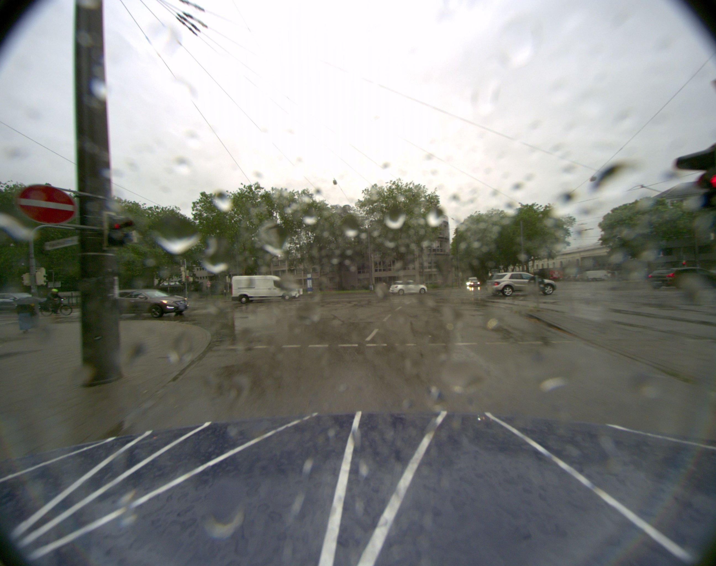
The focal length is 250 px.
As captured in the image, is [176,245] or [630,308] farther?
[176,245]

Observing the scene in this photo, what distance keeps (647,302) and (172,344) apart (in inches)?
813

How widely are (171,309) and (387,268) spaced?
51.1 meters

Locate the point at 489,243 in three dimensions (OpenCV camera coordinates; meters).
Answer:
(35.38, -11.59, 68.35)

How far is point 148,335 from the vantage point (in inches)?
370

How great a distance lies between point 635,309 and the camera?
9.89m

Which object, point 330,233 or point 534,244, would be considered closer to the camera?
point 330,233

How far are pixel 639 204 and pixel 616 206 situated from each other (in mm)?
3871

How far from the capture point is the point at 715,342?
554 centimetres

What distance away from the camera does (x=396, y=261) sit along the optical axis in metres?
61.5

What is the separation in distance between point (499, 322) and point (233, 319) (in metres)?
20.7

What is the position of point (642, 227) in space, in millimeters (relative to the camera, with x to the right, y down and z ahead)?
(47096, -9735, 41753)

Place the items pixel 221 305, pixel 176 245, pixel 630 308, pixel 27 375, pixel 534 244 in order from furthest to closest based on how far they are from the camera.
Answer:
pixel 176 245, pixel 534 244, pixel 221 305, pixel 630 308, pixel 27 375

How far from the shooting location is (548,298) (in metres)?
16.2

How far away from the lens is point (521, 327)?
796cm

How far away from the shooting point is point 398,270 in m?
61.3

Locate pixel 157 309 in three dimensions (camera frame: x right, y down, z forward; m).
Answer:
(-11.66, 1.35, 14.50)

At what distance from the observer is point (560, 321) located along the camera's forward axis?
7.78 m

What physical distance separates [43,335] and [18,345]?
1.93 meters

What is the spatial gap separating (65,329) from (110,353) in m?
12.5

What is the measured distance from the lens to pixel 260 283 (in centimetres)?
2228

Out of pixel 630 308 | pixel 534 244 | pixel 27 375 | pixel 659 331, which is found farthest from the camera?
pixel 534 244

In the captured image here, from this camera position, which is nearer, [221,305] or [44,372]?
[44,372]
